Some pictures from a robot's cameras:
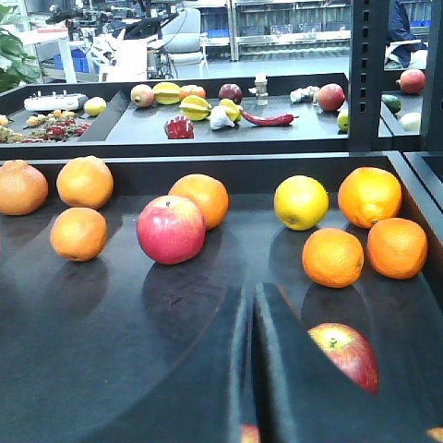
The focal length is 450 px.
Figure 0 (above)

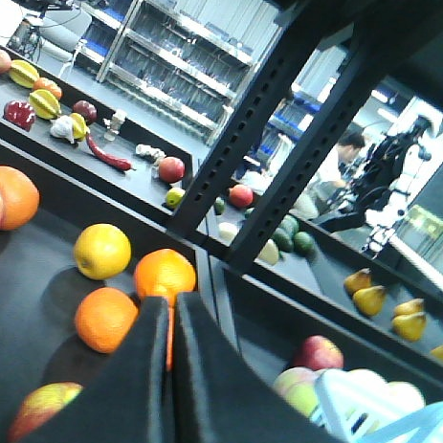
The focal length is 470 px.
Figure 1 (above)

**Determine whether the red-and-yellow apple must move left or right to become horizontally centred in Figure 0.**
left

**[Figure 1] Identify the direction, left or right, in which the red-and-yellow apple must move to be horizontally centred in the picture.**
right

